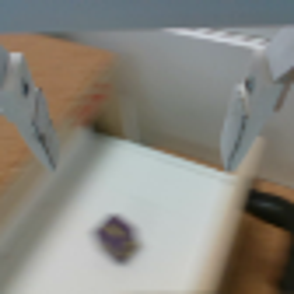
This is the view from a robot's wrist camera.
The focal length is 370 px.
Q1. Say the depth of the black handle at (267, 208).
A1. It's 44.8 centimetres away.

